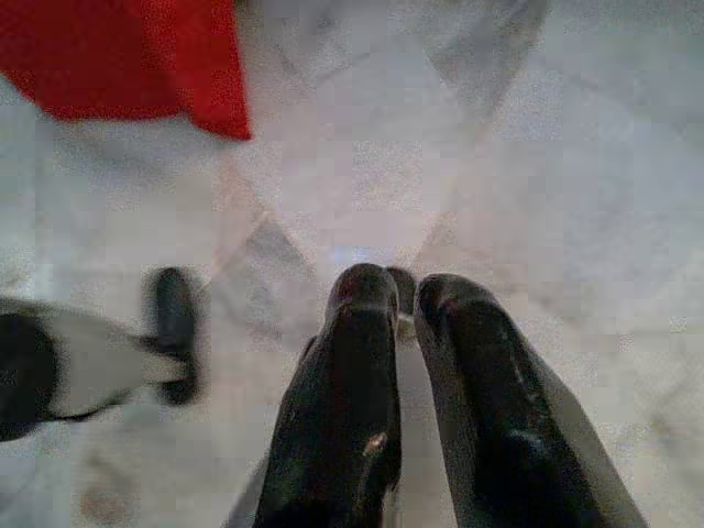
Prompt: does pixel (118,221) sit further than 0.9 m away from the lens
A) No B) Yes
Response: A

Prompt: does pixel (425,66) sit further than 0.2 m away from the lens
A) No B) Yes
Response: B

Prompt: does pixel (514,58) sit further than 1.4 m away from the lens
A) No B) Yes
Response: A

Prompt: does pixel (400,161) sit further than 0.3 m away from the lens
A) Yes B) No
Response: A

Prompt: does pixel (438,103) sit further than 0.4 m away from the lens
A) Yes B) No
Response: A

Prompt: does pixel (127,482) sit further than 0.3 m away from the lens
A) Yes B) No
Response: A

